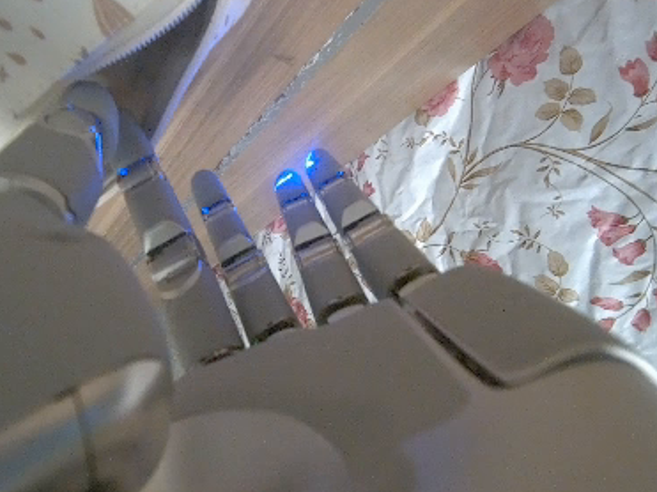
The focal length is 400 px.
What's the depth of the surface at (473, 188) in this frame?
47.7 cm
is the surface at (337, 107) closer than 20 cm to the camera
no
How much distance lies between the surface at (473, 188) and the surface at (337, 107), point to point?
21.1 cm
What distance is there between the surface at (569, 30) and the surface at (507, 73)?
5.6 cm
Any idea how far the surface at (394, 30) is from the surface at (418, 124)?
22.8 cm
